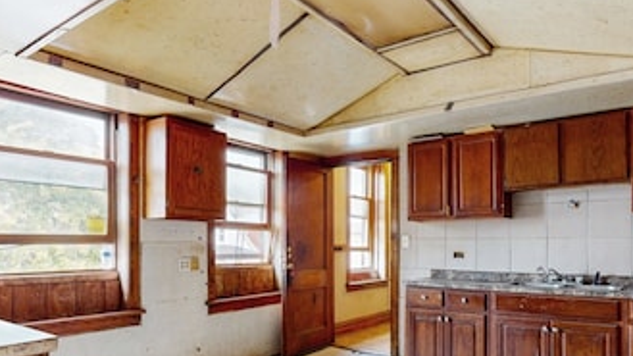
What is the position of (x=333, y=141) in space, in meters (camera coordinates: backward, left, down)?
(-4.48, -0.17, -0.31)

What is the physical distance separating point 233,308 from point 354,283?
7.66ft

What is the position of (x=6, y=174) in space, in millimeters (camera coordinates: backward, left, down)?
(-3159, 1998, -1)

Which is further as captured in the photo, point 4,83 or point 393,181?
point 393,181

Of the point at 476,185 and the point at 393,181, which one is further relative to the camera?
the point at 393,181

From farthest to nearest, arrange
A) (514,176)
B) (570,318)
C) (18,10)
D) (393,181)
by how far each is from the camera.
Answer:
(393,181)
(514,176)
(570,318)
(18,10)

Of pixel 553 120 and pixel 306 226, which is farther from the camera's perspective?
pixel 306 226

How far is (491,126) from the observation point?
3.89m

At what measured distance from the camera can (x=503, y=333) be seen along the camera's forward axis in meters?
3.42

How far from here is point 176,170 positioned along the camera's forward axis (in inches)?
144

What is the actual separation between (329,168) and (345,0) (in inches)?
98.8

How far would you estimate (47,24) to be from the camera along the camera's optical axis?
2.30 meters

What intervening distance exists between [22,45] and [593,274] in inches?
158

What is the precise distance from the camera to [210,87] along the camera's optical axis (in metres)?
3.45

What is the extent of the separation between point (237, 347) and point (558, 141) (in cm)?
327

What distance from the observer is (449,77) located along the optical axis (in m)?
3.59

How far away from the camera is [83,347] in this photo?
10.6 ft

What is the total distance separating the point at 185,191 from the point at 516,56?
2.57m

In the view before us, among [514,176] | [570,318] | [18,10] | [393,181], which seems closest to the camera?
[18,10]

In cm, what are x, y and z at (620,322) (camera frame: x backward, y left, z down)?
(-298, -203, 97)

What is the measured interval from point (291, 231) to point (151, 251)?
4.90ft

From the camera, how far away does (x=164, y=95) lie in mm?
3318

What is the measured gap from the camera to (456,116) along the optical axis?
12.1 ft
